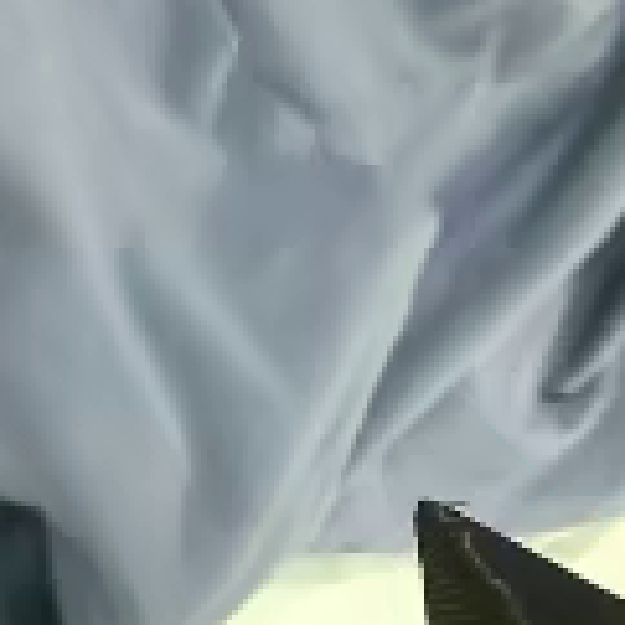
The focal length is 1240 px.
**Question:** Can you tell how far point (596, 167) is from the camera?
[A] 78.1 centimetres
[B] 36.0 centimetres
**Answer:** B

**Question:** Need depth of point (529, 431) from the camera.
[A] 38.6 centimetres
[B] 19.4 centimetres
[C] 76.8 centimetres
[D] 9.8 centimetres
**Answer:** A

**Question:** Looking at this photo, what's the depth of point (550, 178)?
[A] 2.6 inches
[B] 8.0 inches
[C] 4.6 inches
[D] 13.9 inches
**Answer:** D

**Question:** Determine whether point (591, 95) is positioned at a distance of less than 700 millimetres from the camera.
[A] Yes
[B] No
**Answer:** A

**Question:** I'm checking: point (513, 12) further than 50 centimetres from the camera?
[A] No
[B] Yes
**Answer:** A

